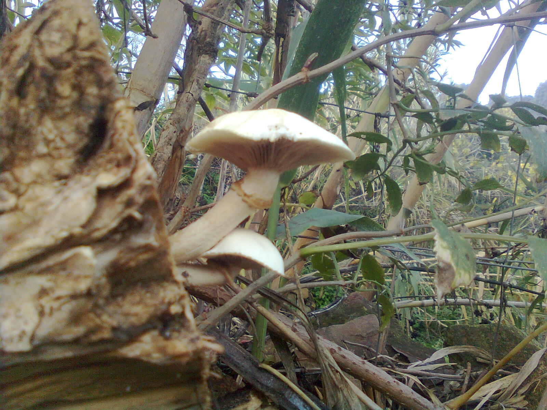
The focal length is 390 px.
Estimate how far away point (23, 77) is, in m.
0.15
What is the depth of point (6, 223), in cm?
14.7
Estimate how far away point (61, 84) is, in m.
0.15
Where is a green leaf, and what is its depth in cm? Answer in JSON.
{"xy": [316, 221], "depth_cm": 27.7}
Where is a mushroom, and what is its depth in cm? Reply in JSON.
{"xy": [260, 164], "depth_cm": 21.8}
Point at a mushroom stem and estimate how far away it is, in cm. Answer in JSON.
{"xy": [225, 215], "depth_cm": 20.9}
